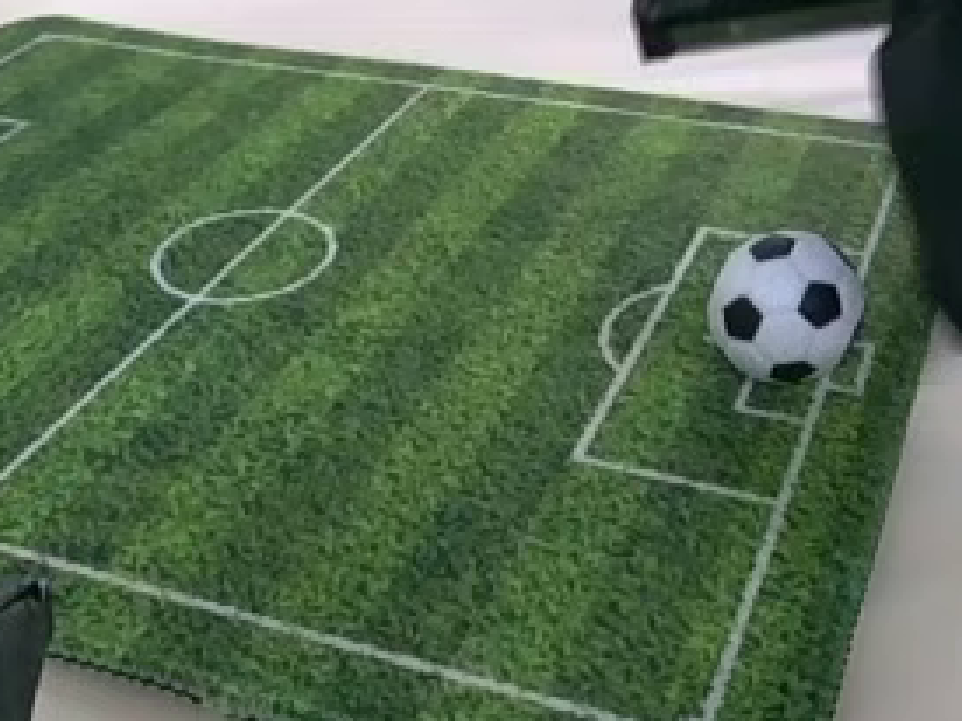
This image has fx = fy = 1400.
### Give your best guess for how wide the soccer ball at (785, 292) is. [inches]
about 0.9 in

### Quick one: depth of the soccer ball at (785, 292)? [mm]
about 197 mm

